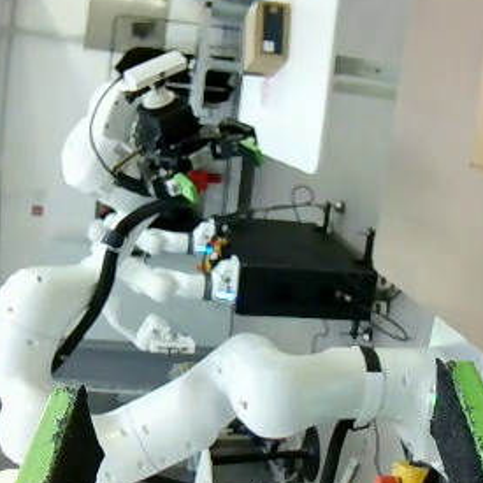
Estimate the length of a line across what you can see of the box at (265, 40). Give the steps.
Real span ≈ 23.4 cm
Edges: (264, 75), (268, 1)
Span in pixels = √((268 - 264)² + (75 - 1)²) = 74 px
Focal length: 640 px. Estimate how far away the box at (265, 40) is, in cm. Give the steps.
Depth = focal length · real span / span in pixels = 640 · 23.4 / 74 = 202.4 cm
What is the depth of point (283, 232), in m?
3.126
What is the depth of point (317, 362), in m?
0.849
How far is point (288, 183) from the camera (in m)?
4.276
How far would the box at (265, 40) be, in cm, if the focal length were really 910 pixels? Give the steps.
Depth = focal length · real span / span in pixels = 910 · 23.4 / 74 = 287.8 cm
